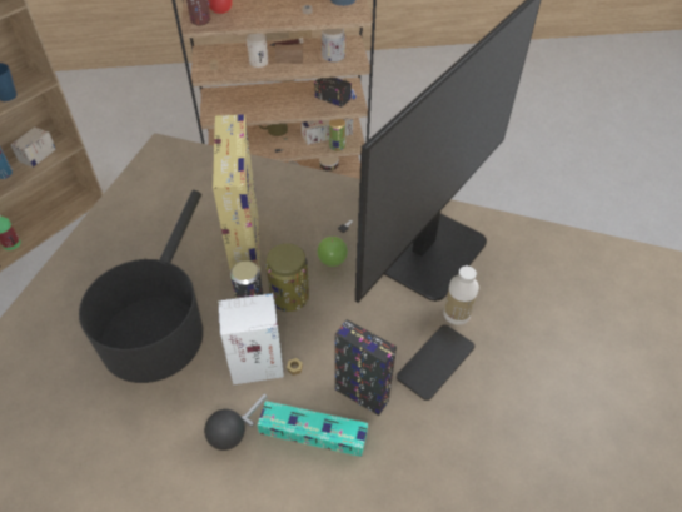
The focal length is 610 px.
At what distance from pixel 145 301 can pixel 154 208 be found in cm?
26.6

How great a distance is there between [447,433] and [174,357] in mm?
492

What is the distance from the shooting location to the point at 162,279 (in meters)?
1.176

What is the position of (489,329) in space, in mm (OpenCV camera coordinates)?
(286, 143, 1178)

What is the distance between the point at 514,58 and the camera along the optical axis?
1141 mm

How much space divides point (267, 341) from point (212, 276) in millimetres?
305

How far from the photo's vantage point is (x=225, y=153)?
1090mm

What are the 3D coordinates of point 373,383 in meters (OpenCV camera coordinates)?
(0.052, 0.207, 0.990)

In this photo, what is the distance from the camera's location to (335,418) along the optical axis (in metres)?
1.017

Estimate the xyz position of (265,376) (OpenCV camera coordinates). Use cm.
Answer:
(-13.5, 21.6, 109.3)

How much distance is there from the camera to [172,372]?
1.099 m

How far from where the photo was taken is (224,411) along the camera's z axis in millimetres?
997

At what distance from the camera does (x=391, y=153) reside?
87.3cm

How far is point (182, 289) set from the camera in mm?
1175

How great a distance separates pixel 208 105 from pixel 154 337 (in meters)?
1.431

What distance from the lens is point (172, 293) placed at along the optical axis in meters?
1.204

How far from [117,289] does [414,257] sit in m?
0.597
